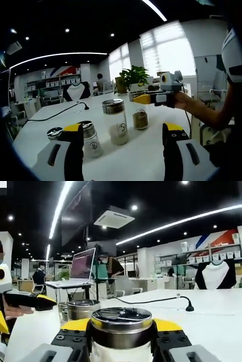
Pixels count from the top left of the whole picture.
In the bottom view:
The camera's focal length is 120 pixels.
Range to the spot at pixel (85, 248)?

0.96 m

How far into the scene is the seasoning bottle seen at (121, 357), counting from the camera?

0.08 m

How far do you reckon the seasoning bottle seen at (121, 357) is from the spot at pixel (85, 248)?

0.96 m

need distance the spot at pixel (216, 223) to the spot at pixel (103, 194)

4.49 m

Find the real distance, not the image one, between the spot at pixel (188, 266) and the spot at pixel (156, 190).

3.40 m

